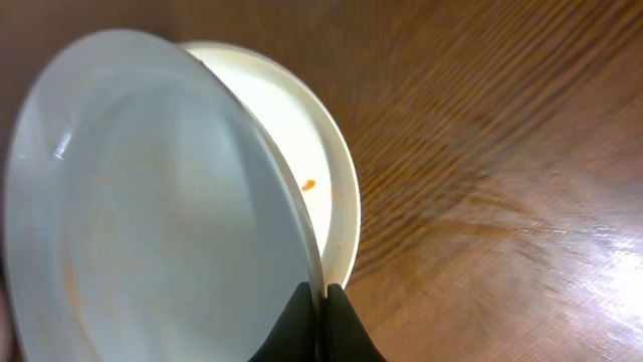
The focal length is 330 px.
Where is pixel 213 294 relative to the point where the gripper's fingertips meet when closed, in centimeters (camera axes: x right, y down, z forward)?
(-3.7, 0.6, 2.2)

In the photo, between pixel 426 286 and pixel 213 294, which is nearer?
pixel 213 294

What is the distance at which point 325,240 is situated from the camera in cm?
19.0

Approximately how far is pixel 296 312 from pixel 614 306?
0.612ft

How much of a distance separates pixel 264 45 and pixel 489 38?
0.128 m

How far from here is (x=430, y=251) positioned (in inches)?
7.21

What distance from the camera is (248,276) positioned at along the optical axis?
109mm

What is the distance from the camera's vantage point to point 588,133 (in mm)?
167

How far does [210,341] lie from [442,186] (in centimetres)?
13.7

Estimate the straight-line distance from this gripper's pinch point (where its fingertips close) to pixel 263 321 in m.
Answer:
0.025

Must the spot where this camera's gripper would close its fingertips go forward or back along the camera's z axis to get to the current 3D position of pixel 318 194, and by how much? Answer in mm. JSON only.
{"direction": "forward", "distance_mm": 95}

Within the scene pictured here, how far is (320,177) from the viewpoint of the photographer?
19.0cm

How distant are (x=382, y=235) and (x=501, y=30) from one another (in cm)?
12.9

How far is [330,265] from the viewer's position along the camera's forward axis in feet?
0.619

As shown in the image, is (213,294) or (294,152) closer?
(213,294)

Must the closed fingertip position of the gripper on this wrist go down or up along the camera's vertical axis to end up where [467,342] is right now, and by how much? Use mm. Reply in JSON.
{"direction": "down", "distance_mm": 56}

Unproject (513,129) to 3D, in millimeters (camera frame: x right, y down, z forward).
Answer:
(105, -27, 174)

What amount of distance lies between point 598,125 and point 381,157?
0.111 metres

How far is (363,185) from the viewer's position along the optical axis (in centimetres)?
18.9

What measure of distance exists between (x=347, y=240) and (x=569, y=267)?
0.118 m

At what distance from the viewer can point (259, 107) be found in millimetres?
193

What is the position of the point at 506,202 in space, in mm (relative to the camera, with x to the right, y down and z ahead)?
(102, 12, 175)

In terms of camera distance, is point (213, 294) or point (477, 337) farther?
point (477, 337)

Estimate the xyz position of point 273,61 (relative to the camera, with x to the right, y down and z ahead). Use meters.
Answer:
(-0.027, -0.071, 0.197)

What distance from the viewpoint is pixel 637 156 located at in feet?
0.534
